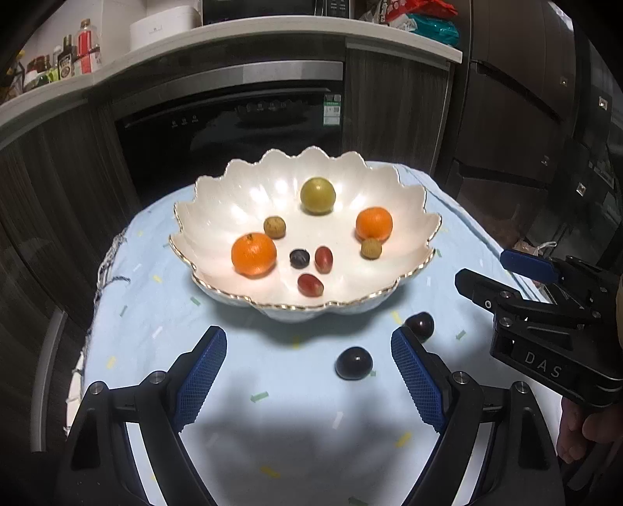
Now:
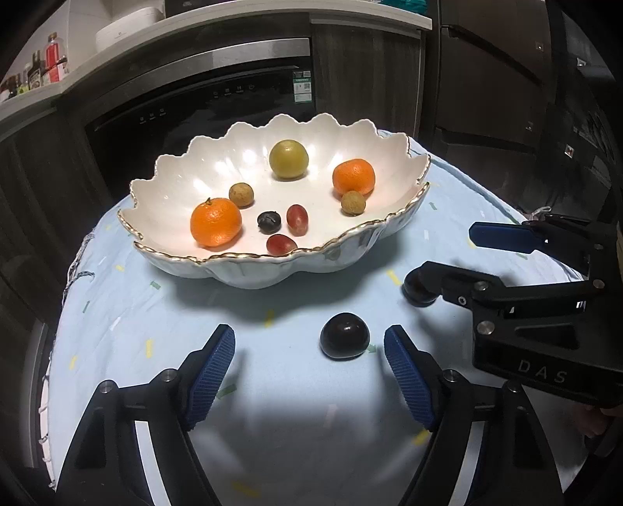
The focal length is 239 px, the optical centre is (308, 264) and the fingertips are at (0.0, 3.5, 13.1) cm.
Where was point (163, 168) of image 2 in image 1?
[204, 191]
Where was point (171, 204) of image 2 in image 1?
[212, 229]
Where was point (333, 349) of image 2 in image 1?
[345, 372]
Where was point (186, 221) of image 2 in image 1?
[225, 246]
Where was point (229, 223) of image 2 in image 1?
[266, 257]
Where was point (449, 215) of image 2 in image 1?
[451, 262]
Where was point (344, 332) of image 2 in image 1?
[355, 361]
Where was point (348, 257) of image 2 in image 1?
[367, 307]
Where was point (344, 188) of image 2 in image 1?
[365, 233]
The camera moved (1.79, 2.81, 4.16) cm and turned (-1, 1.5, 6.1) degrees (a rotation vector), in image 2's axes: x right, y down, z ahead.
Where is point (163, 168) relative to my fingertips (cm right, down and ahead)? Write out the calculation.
Match in image 1: (204, 191)
Lens distortion: too large to triangulate
Estimated depth ≈ 22.1 cm
Right of the camera ≈ -16.5 cm
Down from the camera ≈ -11.0 cm
From the fingertips = (right, down, depth) − fingertips = (-16.5, -11.0, 22.1) − (0.0, 3.5, 13.1) = (-16.5, -14.5, 9.0) cm
Between the fingers? no
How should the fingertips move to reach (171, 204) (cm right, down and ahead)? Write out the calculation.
Match in image 1: (212, 229)
Lens distortion: too large to triangulate
Estimated depth ≈ 21.8 cm
Right of the camera ≈ -14.4 cm
Down from the camera ≈ -6.3 cm
From the fingertips = (right, down, depth) − fingertips = (-14.4, -6.3, 21.8) − (0.0, 3.5, 13.1) = (-14.4, -9.8, 8.7) cm
Between the fingers? no
